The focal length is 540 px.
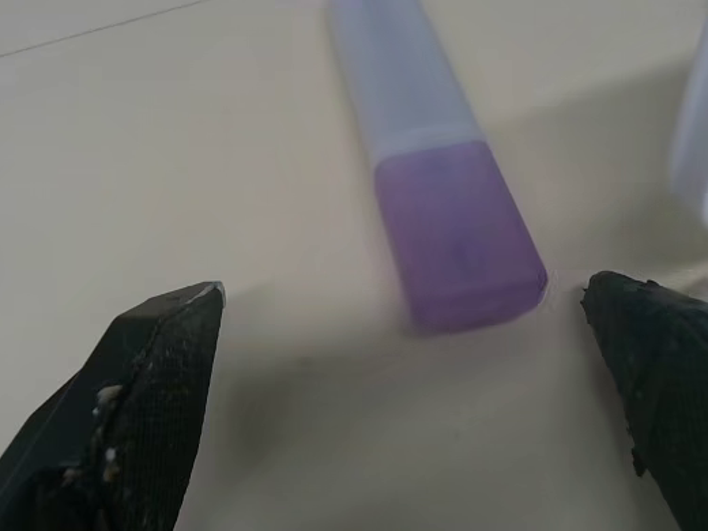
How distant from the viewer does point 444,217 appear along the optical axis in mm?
105

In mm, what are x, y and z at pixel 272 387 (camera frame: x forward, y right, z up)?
(109, -16, -24)

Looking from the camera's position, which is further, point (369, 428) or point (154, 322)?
point (369, 428)

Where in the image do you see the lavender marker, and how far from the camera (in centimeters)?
[430,221], 10.5 centimeters

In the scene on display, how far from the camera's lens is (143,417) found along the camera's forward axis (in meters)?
0.068

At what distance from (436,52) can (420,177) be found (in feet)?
0.153

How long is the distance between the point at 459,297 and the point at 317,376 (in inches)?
1.30

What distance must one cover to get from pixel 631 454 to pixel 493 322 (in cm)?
3.2

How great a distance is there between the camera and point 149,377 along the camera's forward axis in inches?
2.72

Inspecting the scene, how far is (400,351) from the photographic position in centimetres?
11.0

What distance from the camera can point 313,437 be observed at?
10.3 cm

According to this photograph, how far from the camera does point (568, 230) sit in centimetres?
11.5

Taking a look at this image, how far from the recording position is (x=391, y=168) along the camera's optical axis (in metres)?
0.116

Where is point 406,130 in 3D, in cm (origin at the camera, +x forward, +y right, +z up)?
(12.0, 1.2, 3.0)

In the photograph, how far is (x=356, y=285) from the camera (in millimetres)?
118

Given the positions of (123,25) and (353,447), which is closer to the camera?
(353,447)

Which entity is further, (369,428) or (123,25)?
(123,25)

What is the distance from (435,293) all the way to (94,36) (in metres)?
0.169
